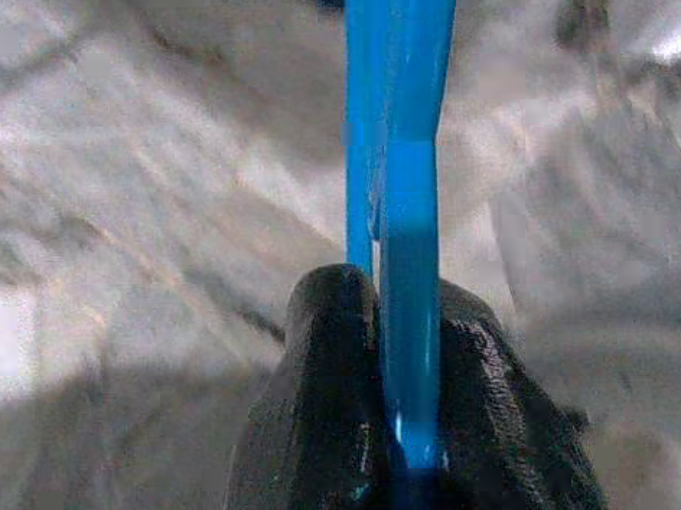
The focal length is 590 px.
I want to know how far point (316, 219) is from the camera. ~83.9 cm.
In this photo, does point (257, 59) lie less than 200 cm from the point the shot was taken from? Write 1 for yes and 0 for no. 1
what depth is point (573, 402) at ~38.1 cm.
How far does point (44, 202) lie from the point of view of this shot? ~73.6 cm.
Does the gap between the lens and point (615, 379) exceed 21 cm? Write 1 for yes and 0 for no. 1
